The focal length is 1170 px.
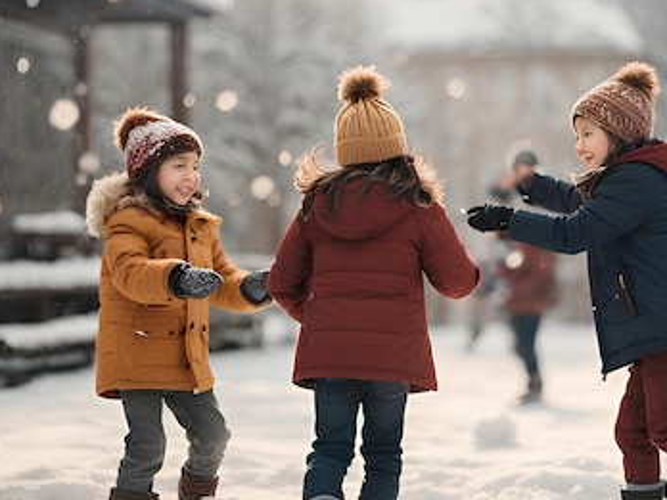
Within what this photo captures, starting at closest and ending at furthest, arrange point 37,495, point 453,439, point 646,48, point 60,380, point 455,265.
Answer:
point 455,265 → point 37,495 → point 453,439 → point 60,380 → point 646,48

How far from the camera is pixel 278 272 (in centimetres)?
392

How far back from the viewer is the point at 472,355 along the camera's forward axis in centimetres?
1425

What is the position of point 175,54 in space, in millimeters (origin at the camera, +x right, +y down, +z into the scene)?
(-1652, -2046, 12307)

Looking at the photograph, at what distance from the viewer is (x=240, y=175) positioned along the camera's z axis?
22.8 metres

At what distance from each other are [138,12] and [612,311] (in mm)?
9258

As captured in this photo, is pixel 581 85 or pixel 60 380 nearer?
pixel 60 380

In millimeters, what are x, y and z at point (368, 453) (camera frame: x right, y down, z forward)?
(117, 667, 3869)

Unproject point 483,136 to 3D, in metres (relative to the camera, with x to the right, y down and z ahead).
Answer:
(4.96, -3.73, 38.42)

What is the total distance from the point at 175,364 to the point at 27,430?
303 cm

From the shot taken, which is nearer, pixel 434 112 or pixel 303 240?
pixel 303 240

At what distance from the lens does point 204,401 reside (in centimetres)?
417

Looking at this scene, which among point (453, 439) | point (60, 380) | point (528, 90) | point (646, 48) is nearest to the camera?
point (453, 439)

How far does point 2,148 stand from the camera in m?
11.4

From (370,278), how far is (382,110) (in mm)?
567

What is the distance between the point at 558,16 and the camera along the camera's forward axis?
123 ft

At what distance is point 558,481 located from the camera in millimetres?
5062

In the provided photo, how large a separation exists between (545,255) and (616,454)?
301 cm

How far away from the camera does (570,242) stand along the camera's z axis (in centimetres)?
384

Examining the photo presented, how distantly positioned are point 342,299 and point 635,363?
1082 millimetres

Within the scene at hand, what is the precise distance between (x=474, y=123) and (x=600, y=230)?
35.0 m

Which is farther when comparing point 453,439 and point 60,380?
point 60,380

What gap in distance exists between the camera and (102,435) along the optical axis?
6.58m
